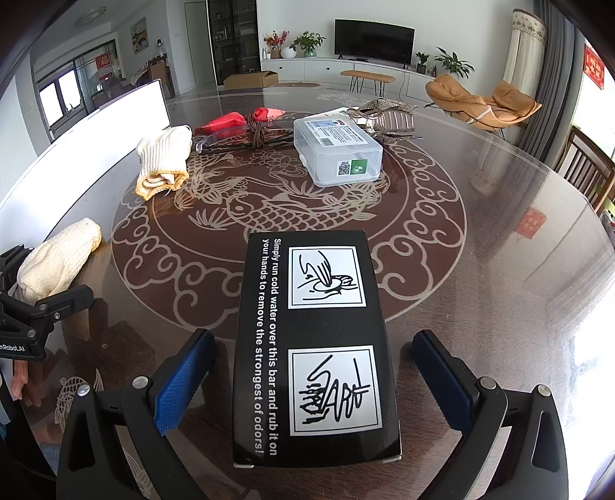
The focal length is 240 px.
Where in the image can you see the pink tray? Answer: I can't tell, because I don't see any pink tray.
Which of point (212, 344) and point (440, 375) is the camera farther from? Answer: Point (212, 344)
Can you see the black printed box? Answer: Yes
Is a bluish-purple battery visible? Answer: No
